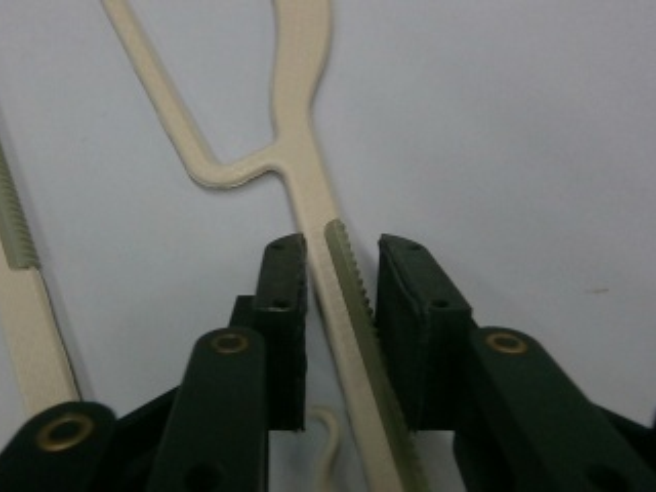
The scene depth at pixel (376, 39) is 0.133m.
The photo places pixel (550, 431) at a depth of 0.052m.
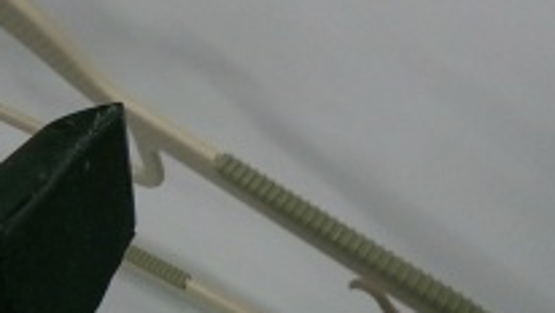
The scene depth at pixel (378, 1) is 0.303m.
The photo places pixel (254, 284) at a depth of 0.218m.
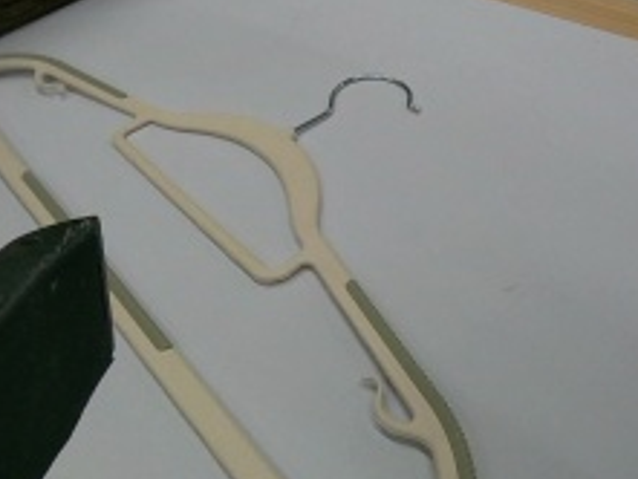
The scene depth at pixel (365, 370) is 0.242m.
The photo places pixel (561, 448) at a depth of 0.214m.
